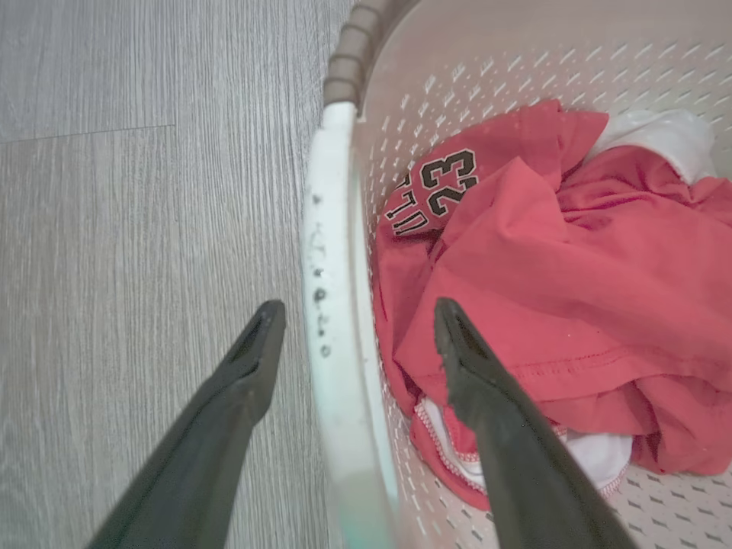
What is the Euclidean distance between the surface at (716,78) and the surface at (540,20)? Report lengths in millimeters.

Looks like 114 mm.

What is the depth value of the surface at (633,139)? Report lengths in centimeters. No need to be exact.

About 20 cm from the camera.

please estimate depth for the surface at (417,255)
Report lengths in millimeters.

Depth: 202 mm.

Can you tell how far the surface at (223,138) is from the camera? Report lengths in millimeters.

Approximately 250 mm.

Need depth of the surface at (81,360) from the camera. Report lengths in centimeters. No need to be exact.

Depth: 23 cm.

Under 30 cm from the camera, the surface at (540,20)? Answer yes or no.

Yes.

